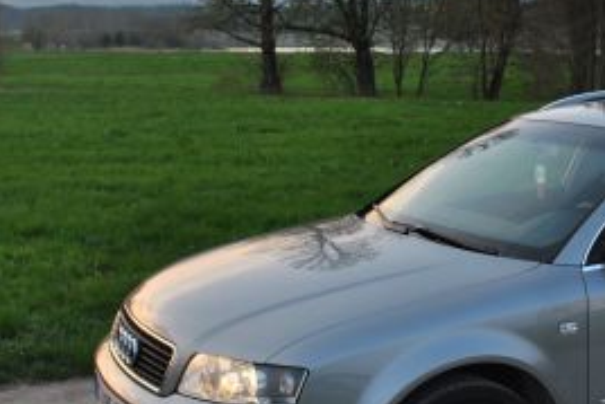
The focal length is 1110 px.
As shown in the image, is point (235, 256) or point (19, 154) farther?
point (19, 154)

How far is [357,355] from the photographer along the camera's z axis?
3.53 meters

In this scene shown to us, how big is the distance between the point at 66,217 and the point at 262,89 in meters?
24.7

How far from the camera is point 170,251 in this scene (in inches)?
333

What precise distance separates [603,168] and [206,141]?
10.7 meters

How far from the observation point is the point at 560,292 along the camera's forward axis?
3845 mm

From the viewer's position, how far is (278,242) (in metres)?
4.66

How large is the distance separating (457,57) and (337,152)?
28.0 metres

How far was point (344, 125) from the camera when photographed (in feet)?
55.1

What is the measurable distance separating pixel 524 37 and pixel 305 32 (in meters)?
7.43

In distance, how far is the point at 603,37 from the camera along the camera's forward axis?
25.2 meters

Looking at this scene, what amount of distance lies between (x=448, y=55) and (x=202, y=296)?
3770cm

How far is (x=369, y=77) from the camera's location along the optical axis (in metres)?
35.9

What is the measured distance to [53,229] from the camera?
9.22 m

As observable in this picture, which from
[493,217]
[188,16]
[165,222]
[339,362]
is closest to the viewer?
[339,362]

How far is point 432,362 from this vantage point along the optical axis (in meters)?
3.59

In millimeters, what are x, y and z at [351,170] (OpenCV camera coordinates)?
(538, -349, 12248)

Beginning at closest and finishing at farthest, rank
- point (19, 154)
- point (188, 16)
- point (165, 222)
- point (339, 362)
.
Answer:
point (339, 362), point (165, 222), point (19, 154), point (188, 16)

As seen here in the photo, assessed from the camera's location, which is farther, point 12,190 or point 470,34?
point 470,34

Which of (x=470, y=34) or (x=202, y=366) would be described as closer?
(x=202, y=366)

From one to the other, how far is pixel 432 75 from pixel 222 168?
108ft

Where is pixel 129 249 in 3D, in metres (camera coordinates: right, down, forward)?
(-1.29, 0.35, 8.58)

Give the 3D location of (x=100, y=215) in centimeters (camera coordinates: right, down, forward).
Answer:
(-169, 11, 965)
